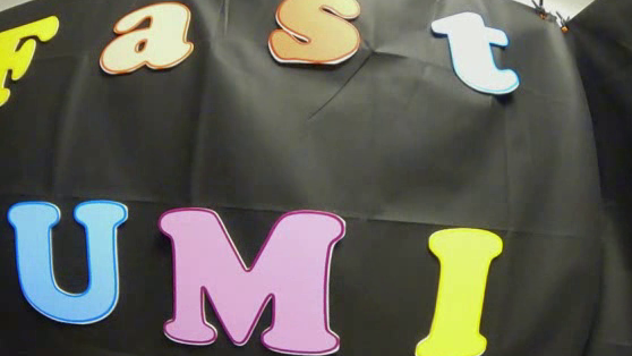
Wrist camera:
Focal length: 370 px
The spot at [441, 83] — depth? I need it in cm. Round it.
71 cm

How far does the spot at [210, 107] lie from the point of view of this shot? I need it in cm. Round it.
68 cm

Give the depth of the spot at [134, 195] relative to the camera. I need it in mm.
664 mm

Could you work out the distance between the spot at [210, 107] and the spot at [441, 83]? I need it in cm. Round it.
47 cm

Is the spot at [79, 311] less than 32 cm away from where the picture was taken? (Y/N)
N

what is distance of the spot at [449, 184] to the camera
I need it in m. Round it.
0.67 m

